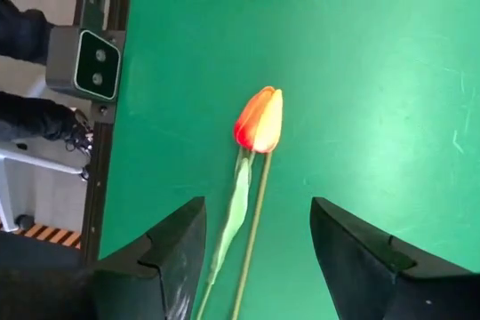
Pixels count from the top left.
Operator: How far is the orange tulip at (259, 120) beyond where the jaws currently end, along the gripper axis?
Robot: about 9.8 centimeters
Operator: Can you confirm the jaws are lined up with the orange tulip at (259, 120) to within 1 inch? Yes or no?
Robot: yes
